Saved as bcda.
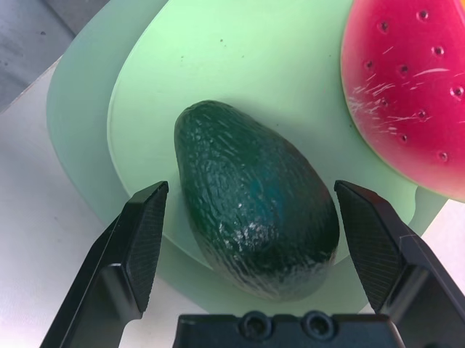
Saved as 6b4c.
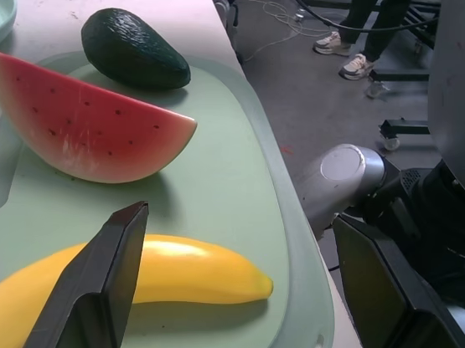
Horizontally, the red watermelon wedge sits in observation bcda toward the right.
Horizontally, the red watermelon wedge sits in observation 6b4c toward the left.
